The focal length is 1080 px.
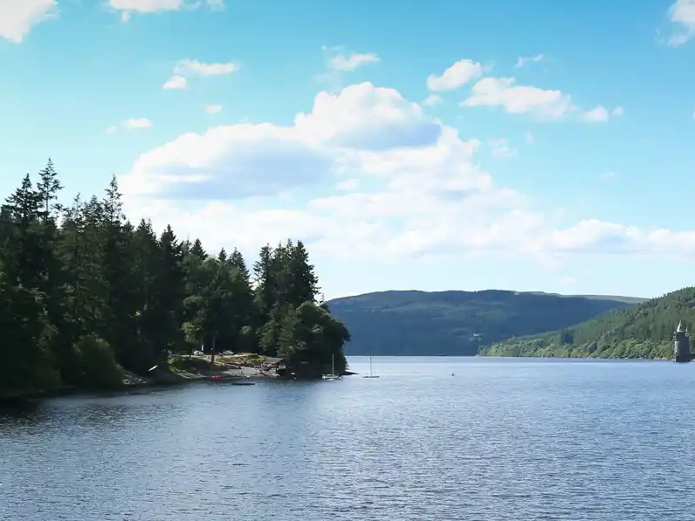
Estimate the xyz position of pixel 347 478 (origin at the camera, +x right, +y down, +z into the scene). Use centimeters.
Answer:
(3, 1289, 6430)

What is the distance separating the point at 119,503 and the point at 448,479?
752 inches

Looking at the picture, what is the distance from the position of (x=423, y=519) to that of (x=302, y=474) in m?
17.5

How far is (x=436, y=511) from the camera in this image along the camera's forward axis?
5220cm

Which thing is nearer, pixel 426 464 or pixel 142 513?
pixel 142 513

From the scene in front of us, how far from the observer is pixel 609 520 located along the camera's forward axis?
49.1 m

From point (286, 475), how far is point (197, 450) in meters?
14.4

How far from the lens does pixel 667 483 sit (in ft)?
198

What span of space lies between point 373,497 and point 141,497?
12.0 m

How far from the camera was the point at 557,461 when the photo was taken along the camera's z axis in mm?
71737

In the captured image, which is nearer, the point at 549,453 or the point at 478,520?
the point at 478,520

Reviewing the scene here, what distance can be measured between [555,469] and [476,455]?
387 inches

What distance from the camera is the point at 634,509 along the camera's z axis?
51939mm

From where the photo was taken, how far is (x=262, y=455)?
3017 inches

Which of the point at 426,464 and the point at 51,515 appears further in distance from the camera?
the point at 426,464

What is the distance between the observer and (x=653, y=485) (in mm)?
59370

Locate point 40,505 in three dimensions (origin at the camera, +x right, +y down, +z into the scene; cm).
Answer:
(-1497, 1202, 5431)

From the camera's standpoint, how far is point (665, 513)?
5062 centimetres

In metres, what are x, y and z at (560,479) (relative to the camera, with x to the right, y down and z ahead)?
(12.43, 12.74, 62.56)

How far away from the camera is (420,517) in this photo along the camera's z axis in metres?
50.6

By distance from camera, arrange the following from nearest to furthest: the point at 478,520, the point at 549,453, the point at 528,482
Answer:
1. the point at 478,520
2. the point at 528,482
3. the point at 549,453

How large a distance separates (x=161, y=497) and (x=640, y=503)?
24.5m

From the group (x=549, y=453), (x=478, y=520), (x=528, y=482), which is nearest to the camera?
(x=478, y=520)
